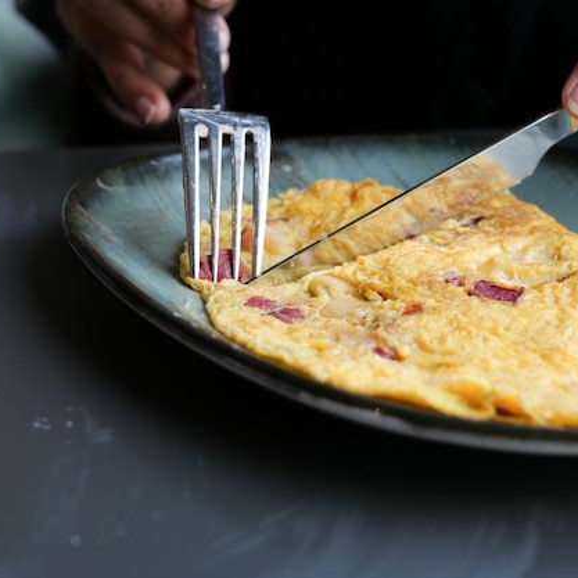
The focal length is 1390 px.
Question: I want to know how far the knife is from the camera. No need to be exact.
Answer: 41 centimeters

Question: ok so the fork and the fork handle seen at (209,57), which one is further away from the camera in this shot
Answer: the fork handle

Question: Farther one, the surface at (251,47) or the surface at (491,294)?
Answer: the surface at (251,47)

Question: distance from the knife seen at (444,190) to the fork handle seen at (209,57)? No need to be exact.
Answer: 10 centimeters

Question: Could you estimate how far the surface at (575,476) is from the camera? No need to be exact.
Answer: 33 centimeters

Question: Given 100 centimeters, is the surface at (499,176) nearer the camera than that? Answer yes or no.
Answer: yes

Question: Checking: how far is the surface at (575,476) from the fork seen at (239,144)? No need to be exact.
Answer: 13 centimeters

